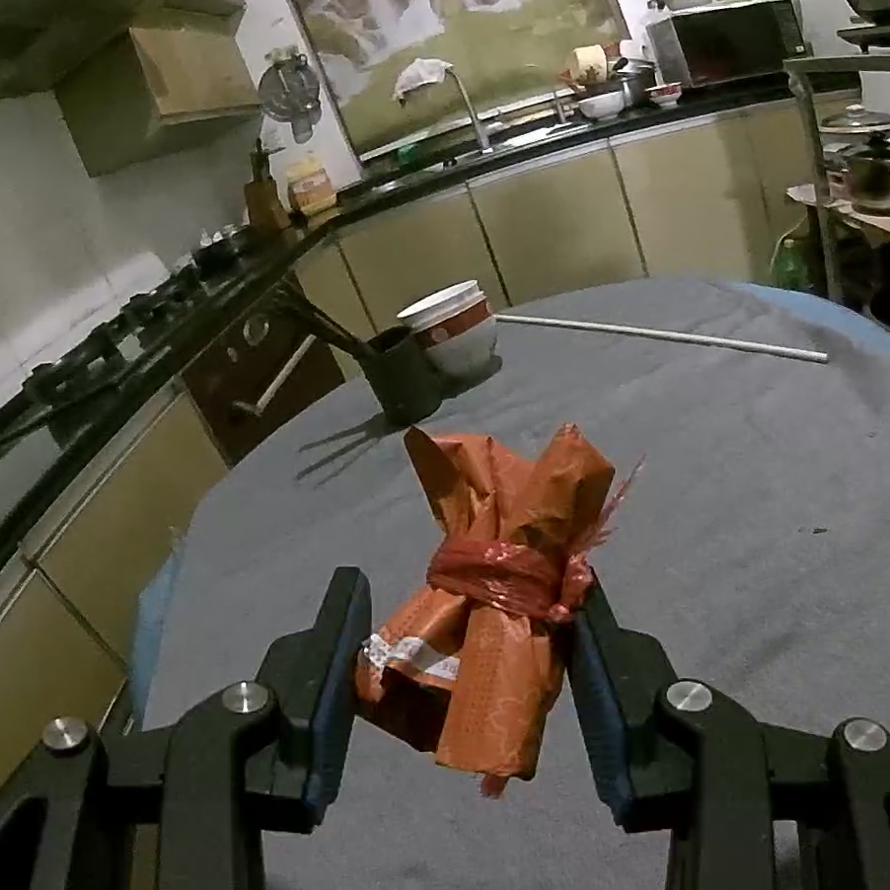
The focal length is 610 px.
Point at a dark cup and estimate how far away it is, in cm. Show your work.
Location: (401, 377)
Edge pixels: (380, 332), (422, 417)
Apparent span = sqrt((422 - 380)^2 + (417 - 332)^2) = 95 px
Physical span ≈ 12.2 cm
Distance = focal length * physical span / apparent span = 610 * 12.2 / 95 = 78.3 cm
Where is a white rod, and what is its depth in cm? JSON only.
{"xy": [598, 328], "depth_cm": 78.3}
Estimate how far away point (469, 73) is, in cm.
194.6
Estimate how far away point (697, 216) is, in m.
1.602
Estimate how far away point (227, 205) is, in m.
2.194
